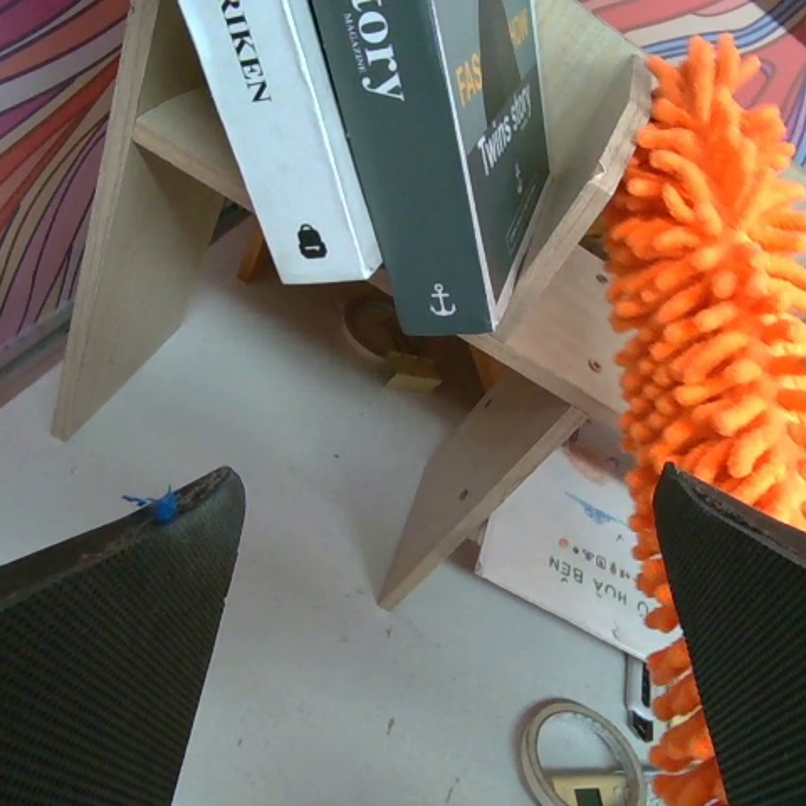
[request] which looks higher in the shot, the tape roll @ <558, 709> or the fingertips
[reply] The fingertips.
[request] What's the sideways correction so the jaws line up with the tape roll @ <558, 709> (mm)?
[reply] Right 78 mm.
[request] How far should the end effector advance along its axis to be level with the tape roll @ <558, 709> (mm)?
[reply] 54 mm.
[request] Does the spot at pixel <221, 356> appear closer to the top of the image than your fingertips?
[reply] Yes.
